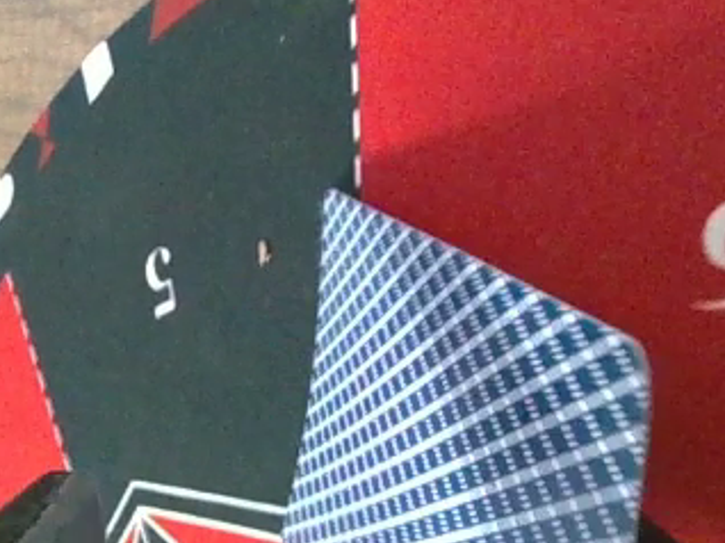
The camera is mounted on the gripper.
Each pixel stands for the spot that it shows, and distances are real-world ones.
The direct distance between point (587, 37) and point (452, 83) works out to 1 in.
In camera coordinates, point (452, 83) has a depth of 5 in.
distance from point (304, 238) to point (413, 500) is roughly 2 in
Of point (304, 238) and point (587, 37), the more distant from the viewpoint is point (304, 238).
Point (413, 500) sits 4 in from the camera.
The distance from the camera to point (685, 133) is 4 in.
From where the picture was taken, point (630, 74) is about 4 in away.
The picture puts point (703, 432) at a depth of 4 in.
